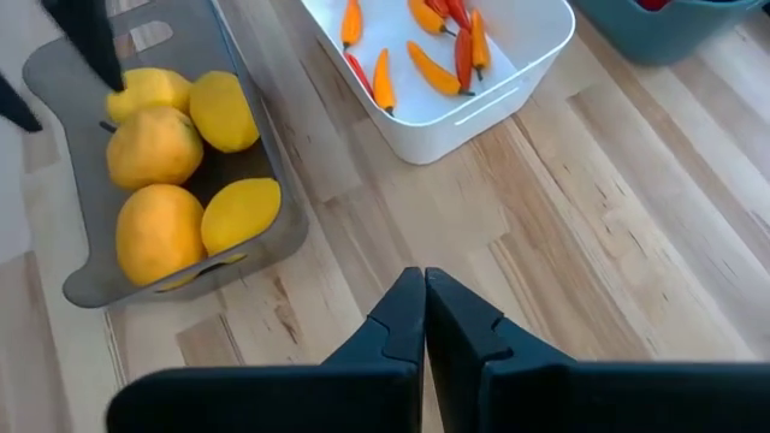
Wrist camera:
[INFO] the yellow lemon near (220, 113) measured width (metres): 0.040
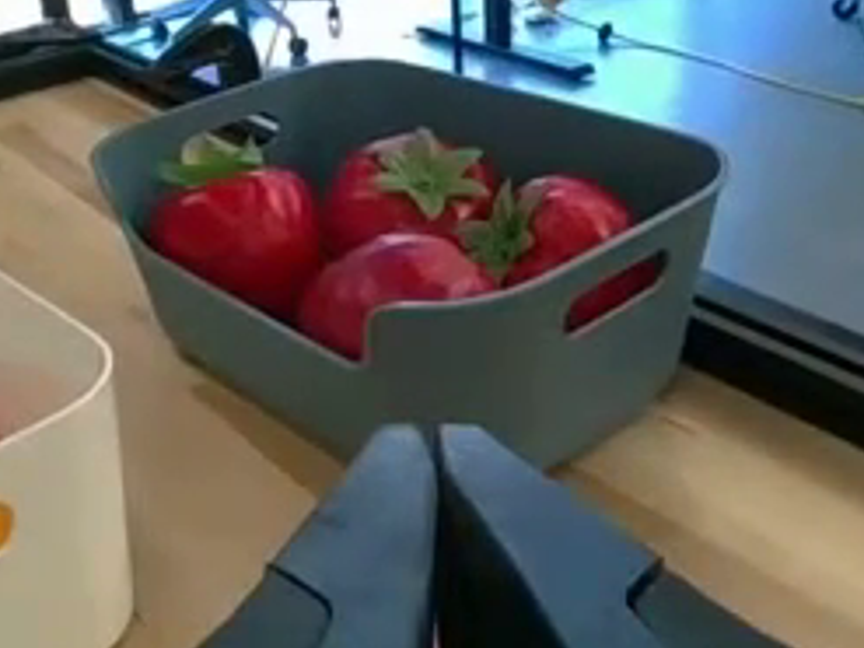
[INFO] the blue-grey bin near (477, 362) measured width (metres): 0.209
